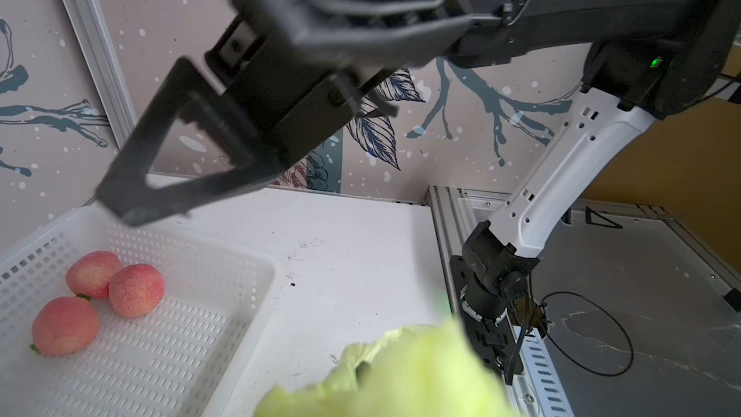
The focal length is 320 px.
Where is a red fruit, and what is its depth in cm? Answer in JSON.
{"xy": [90, 272], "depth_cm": 43.9}
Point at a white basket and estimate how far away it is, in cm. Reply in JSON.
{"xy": [12, 404], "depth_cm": 36.7}
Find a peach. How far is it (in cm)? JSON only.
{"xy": [137, 284], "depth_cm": 43.2}
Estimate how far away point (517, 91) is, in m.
0.64
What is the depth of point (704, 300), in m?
0.56
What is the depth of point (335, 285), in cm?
53.5
